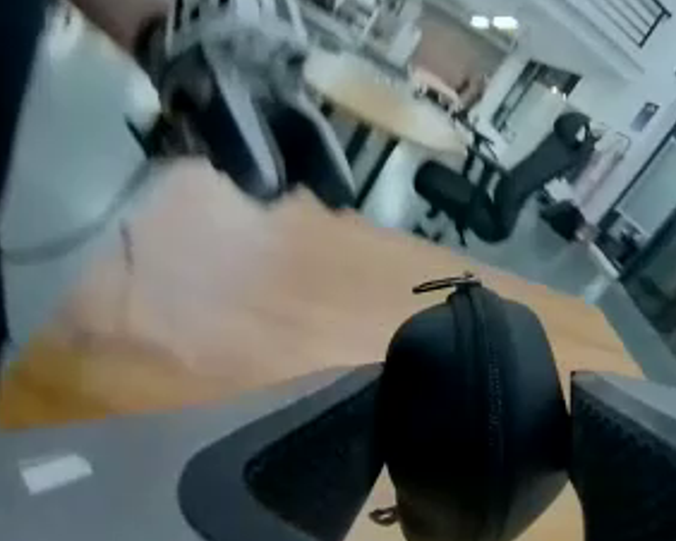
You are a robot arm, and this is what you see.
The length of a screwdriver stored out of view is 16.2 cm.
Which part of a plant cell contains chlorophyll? Chlorophyll is contained in the chloroplasts of a plant cell.
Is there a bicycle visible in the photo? No, there is not.
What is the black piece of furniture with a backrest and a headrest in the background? An office chair
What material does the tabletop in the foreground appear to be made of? The tabletop appears to be made of wood.
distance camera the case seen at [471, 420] Roughly 0.3 ft from the viewpoint.
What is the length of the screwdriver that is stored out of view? The length of the screwdriver is 16.2 cm.
